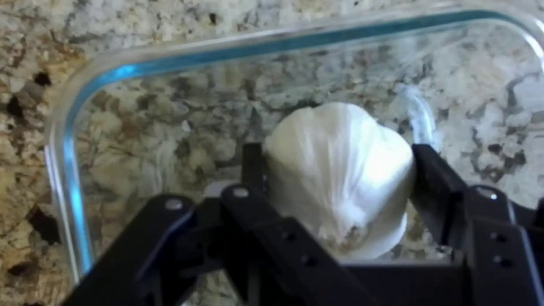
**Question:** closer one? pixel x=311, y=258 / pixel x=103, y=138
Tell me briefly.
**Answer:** Looks like pixel x=311, y=258.

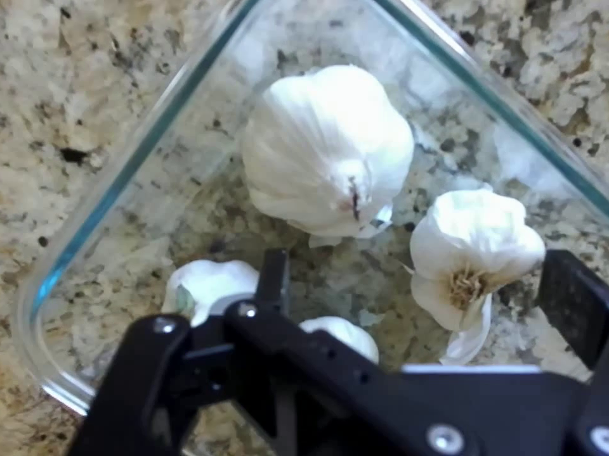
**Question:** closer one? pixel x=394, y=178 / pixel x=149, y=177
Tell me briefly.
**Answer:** Looks like pixel x=394, y=178.

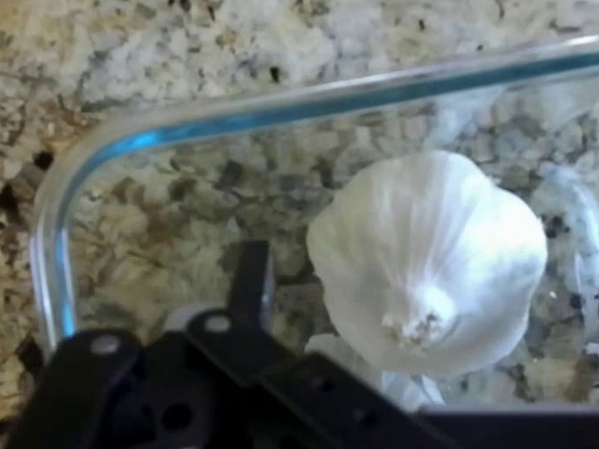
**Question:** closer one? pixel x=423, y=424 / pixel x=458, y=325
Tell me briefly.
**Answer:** Looks like pixel x=423, y=424.

